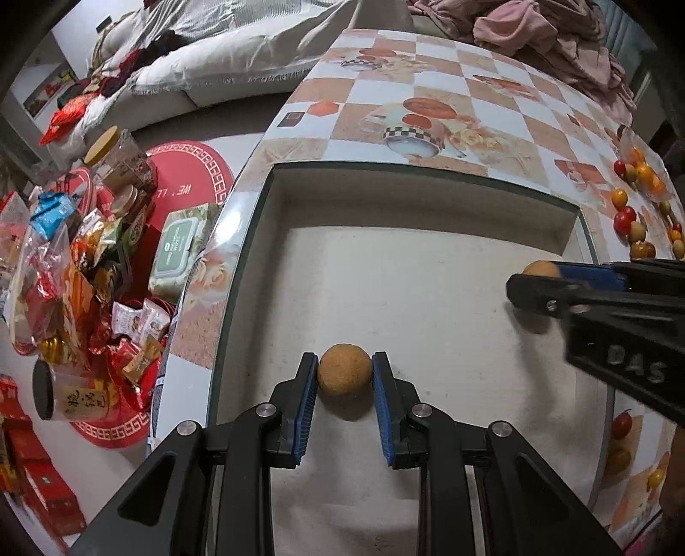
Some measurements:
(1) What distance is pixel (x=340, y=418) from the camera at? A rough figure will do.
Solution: About 12 cm from the camera.
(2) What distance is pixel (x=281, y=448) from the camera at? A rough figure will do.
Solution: About 6 cm from the camera.
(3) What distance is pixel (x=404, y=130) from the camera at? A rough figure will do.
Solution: About 19 cm from the camera.
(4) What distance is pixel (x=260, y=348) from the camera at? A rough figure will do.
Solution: About 14 cm from the camera.
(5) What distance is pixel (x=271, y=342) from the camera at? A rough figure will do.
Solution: About 14 cm from the camera.
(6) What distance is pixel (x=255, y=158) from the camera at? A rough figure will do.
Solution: About 19 cm from the camera.
